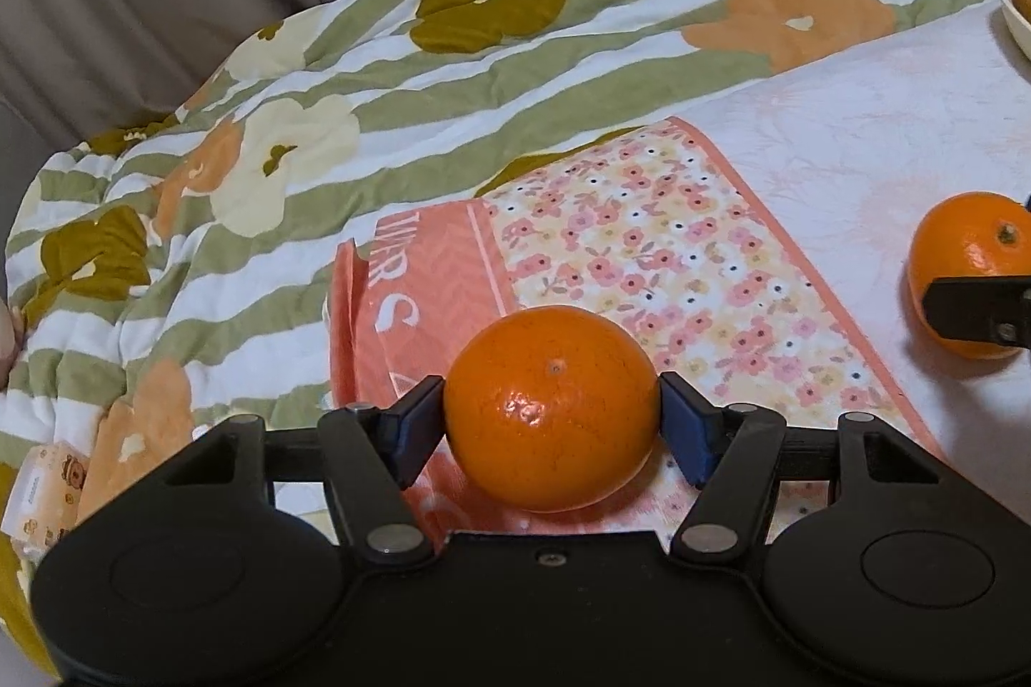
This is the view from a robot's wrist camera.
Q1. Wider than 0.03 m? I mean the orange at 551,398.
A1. Yep

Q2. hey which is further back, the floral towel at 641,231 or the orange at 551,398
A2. The floral towel

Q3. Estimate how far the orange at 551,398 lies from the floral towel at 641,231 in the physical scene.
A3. Around 11.1 cm

